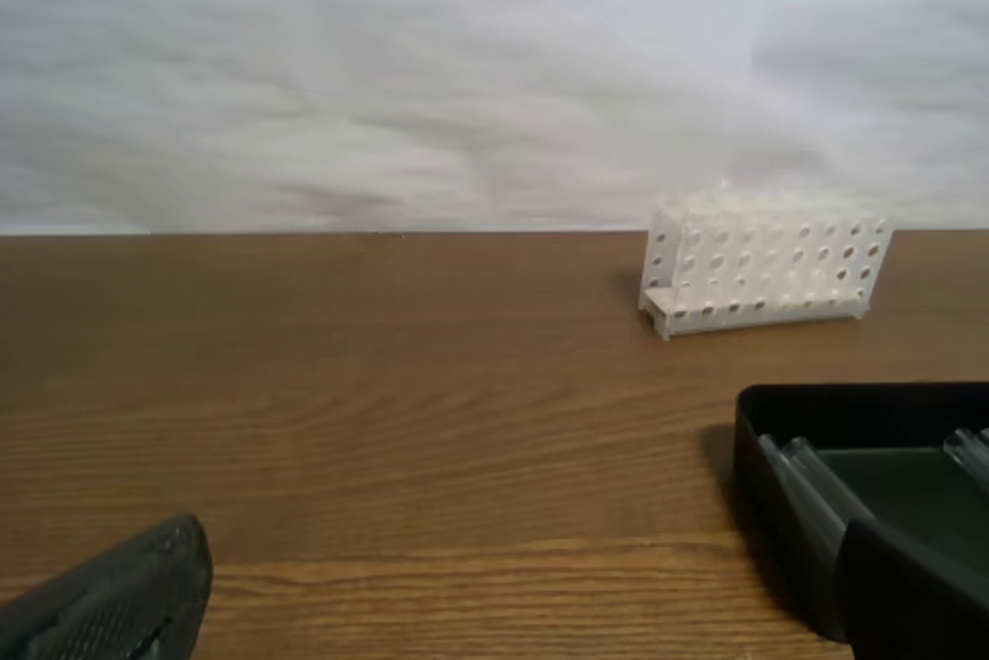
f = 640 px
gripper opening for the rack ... 96 mm
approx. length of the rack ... 183 mm
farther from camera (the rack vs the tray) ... The rack
